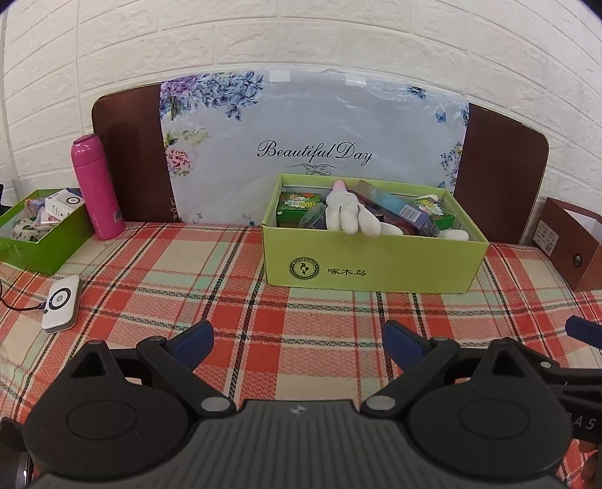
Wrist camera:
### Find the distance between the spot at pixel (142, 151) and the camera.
approx. 0.403 m

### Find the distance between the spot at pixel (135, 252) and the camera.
approx. 0.395 m

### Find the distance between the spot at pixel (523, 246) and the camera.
approx. 0.445 m

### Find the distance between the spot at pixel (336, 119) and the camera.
approx. 0.366 m

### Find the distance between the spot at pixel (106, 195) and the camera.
approx. 0.402 m

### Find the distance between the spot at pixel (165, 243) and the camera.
approx. 0.417 m

